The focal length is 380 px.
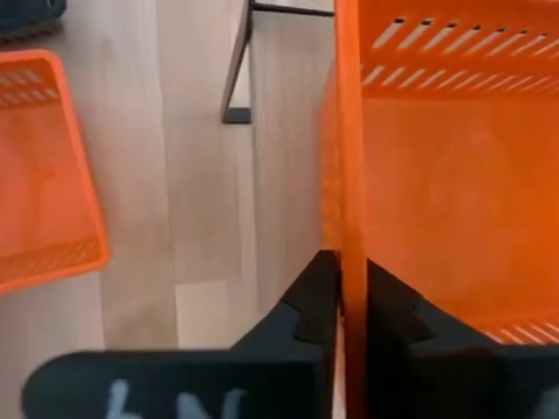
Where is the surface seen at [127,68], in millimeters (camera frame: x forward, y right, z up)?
(259, -102, 95)

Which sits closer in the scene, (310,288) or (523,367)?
(523,367)

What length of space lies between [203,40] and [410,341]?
263 mm

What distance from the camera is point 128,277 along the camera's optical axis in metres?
0.265

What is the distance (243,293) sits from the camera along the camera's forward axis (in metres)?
0.282

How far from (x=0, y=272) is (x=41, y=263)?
0.020 metres

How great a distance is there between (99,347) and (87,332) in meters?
0.013

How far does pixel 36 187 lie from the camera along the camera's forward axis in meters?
0.250

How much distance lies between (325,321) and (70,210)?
9.41 inches

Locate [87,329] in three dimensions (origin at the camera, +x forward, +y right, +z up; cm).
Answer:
(26.1, -13.0, -8.2)

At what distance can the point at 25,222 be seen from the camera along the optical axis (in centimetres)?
25.0

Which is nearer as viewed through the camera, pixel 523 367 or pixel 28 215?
pixel 523 367

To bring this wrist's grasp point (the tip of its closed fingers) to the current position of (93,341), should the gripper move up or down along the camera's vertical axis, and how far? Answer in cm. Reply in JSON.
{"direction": "down", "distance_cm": 7.2}

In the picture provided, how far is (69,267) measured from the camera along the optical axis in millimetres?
199

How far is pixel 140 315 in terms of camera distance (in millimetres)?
268

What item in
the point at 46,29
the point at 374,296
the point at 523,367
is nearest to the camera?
the point at 523,367

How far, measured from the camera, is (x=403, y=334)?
2.42 inches

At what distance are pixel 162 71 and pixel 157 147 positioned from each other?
0.052m

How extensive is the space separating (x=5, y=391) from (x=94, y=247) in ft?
0.403

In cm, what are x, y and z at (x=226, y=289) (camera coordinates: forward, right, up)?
(27.9, -3.8, -5.9)

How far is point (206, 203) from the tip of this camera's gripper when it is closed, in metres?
0.181

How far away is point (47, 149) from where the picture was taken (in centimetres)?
25.0

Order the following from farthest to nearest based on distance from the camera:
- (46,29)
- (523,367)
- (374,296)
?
1. (46,29)
2. (374,296)
3. (523,367)

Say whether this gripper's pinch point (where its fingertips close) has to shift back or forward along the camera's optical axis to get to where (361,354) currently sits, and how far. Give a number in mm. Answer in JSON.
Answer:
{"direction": "back", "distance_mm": 28}

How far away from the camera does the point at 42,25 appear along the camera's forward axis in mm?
241

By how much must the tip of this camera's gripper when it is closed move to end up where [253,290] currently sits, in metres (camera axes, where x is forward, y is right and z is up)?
(0.175, -0.036, -0.042)

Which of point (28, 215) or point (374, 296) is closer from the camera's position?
point (374, 296)
